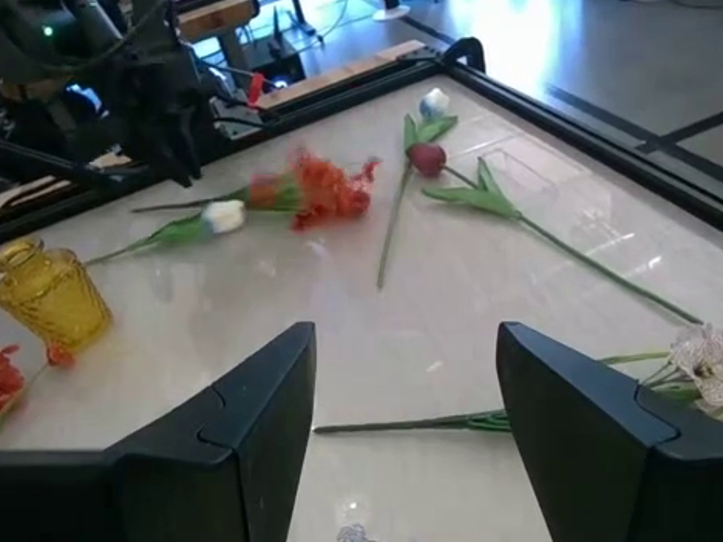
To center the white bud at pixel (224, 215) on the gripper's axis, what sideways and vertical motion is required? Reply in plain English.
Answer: The sideways and vertical offset from the gripper's axis to the white bud at pixel (224, 215) is 154 mm to the left and 72 mm down.
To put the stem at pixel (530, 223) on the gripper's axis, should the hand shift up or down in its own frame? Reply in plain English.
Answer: In gripper coordinates, the vertical direction toward the stem at pixel (530, 223) is down.
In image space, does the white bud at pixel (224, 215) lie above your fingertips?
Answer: Yes.
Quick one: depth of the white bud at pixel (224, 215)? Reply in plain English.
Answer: Estimated at 487 mm.
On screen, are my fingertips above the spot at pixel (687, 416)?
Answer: Yes.
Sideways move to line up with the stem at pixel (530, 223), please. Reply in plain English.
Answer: 118 mm to the right, more or less.
